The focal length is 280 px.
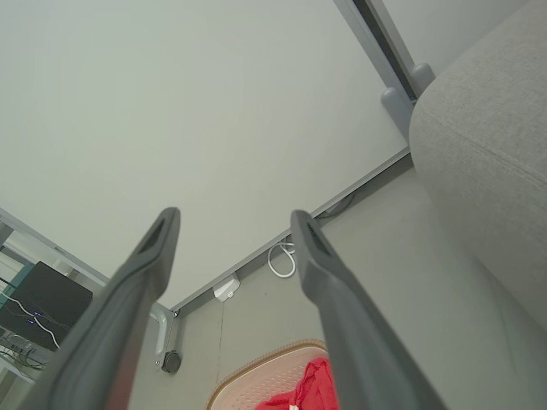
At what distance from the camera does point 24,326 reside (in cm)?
141.9

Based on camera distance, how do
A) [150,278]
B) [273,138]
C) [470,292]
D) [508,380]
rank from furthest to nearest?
1. [273,138]
2. [470,292]
3. [508,380]
4. [150,278]

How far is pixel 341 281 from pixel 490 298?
1.852ft

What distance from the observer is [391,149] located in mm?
752

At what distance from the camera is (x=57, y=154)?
0.63 meters

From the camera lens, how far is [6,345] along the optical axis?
1.45 meters

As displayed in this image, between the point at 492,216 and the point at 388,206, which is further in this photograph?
the point at 388,206

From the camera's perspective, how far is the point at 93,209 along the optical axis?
72.1cm

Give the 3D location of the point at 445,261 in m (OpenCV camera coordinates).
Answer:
(0.337, 0.111, 0.589)

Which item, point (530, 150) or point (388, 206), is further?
point (388, 206)

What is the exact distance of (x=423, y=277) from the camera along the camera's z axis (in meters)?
0.60

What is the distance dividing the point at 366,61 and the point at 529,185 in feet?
1.62

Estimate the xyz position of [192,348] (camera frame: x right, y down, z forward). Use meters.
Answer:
(-0.263, 0.469, 0.882)

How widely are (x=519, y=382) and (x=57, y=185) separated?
3.281 ft

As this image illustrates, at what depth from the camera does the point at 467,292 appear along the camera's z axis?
52.8cm

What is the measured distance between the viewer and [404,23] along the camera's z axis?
23.63 inches

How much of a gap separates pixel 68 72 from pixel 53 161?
0.765 feet

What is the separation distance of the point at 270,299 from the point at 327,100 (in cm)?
55.5

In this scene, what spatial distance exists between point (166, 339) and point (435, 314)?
2.561 ft

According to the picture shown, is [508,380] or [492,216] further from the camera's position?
[508,380]

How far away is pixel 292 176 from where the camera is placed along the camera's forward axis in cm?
75.2

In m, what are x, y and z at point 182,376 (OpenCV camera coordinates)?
(-0.279, 0.529, 0.825)

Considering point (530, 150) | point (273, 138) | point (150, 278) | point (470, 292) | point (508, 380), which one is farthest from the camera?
point (273, 138)
